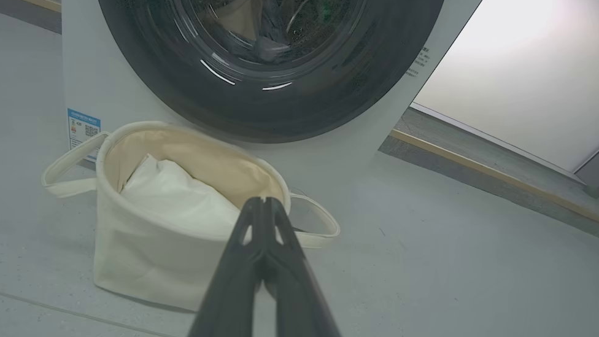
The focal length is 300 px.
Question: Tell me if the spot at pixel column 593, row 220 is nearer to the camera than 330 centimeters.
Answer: Yes.

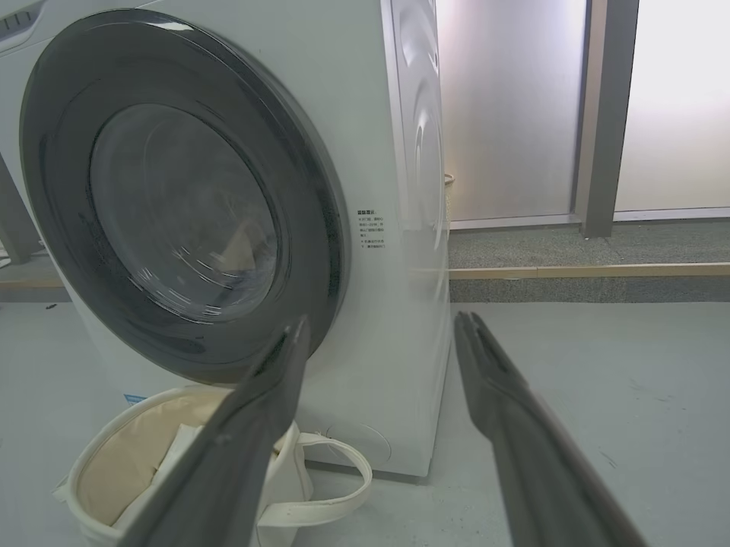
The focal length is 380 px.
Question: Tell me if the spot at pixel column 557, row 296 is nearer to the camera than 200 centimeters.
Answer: Yes.

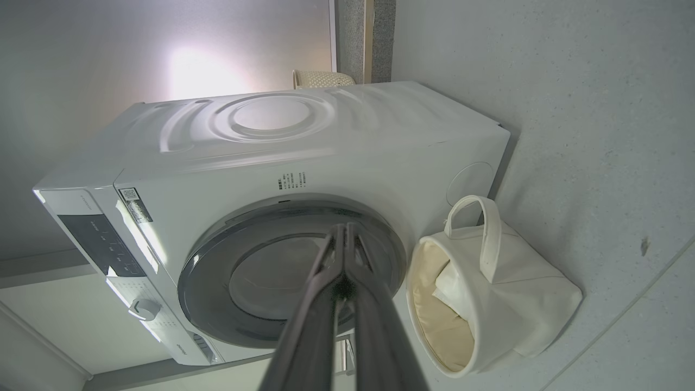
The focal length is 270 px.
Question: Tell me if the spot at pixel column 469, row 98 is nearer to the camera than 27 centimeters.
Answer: No.

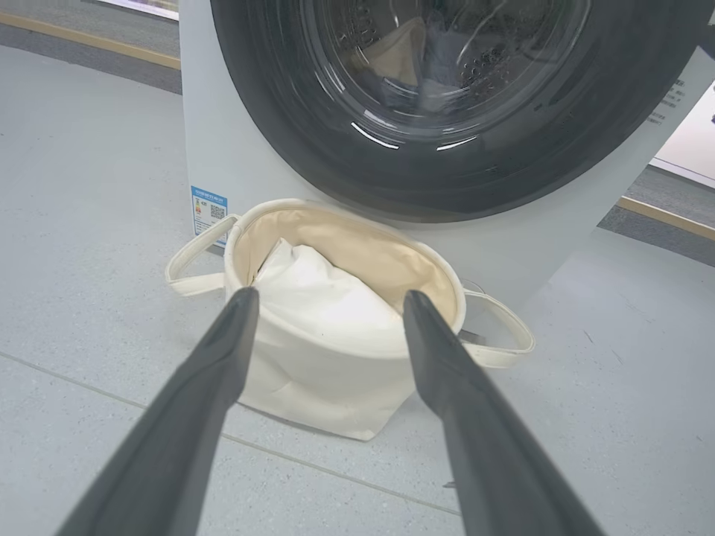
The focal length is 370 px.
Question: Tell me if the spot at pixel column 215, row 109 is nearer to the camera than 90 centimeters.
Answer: Yes.

